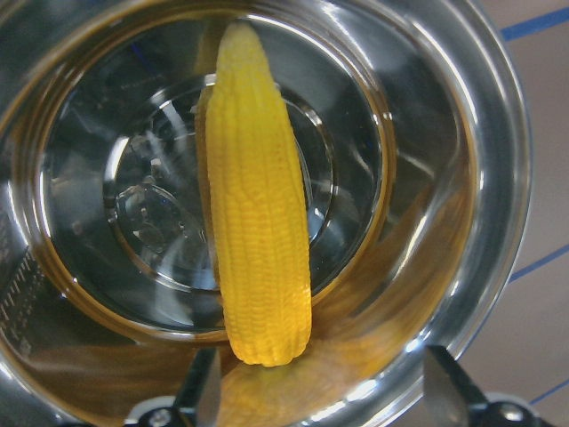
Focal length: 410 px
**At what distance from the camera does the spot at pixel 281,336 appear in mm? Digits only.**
220

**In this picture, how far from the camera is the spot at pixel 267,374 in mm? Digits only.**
230

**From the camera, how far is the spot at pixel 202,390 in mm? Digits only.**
128

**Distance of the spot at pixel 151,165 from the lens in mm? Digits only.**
226

